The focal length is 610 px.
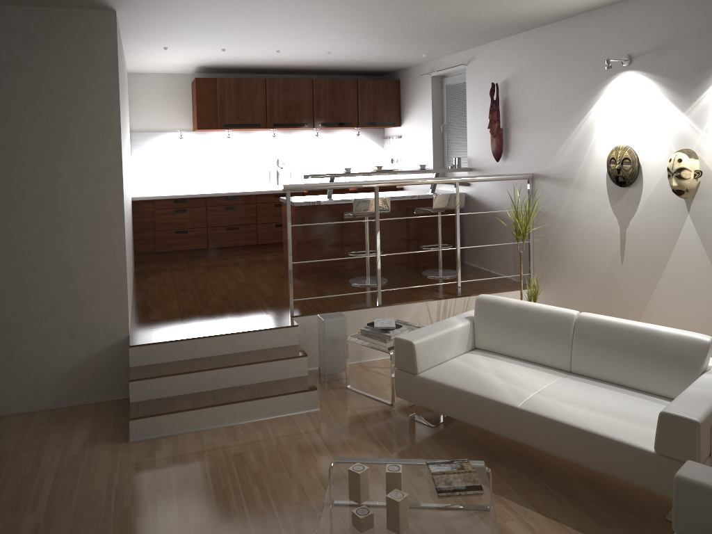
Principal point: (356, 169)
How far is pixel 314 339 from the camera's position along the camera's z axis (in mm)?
4918

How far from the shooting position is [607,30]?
4618 mm

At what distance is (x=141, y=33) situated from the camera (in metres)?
5.19

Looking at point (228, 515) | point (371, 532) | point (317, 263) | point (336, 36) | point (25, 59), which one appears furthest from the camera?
point (317, 263)

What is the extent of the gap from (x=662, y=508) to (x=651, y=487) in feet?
1.03

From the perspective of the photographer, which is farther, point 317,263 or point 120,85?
point 317,263

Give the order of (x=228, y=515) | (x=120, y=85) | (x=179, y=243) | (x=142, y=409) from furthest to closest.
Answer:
(x=179, y=243), (x=120, y=85), (x=142, y=409), (x=228, y=515)

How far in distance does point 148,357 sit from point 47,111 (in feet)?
6.07

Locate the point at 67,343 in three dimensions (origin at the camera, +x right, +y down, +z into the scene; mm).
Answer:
(-2045, 1228, 4310)

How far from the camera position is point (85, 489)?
3244mm

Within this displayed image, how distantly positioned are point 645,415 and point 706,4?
2.50 metres

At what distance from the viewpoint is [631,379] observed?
3.40 m

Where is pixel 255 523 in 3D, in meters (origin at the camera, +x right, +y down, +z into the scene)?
(-0.48, 1.69, 2.91)

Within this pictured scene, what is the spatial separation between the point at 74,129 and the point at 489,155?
153 inches

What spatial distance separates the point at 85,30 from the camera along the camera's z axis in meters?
4.29

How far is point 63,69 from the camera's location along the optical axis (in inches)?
167

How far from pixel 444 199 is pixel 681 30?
8.74ft

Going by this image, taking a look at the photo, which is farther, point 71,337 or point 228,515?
point 71,337

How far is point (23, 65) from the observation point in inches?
164

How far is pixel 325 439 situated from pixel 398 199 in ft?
10.3

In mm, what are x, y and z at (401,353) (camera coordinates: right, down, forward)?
(286, 1154, 3817)

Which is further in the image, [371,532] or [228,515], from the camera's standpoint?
[228,515]

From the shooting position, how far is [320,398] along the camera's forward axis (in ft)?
14.3
